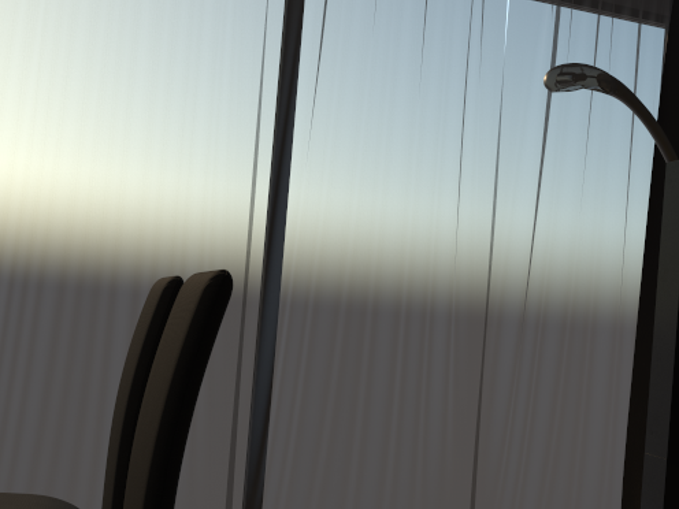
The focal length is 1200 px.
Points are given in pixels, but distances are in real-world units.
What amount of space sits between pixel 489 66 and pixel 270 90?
102 cm

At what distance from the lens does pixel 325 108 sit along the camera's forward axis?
5182mm

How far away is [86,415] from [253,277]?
85 centimetres

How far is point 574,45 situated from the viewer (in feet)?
18.4

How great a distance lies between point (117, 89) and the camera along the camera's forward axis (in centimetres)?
491

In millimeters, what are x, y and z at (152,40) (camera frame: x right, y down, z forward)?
(-719, -839, 4933)

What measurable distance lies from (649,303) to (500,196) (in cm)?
83

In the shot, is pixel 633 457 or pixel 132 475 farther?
pixel 633 457

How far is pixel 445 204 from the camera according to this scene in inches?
211

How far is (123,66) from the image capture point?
4943mm

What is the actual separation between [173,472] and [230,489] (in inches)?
137

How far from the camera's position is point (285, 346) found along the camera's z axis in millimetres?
5137

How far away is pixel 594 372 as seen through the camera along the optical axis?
559 cm

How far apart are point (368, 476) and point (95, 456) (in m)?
1.13

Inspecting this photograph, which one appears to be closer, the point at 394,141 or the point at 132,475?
the point at 132,475

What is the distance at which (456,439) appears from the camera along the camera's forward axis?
535 centimetres

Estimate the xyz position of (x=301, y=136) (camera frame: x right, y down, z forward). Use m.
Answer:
(-0.15, -0.49, 5.10)

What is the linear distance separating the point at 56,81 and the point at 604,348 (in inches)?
104

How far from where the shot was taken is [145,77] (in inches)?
194

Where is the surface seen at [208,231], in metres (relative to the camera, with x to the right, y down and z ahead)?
(-0.52, -0.09, 5.03)

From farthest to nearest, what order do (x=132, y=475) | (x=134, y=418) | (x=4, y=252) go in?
(x=4, y=252)
(x=134, y=418)
(x=132, y=475)

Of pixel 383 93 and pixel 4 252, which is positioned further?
pixel 383 93

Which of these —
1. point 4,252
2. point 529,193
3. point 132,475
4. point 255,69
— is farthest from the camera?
point 529,193
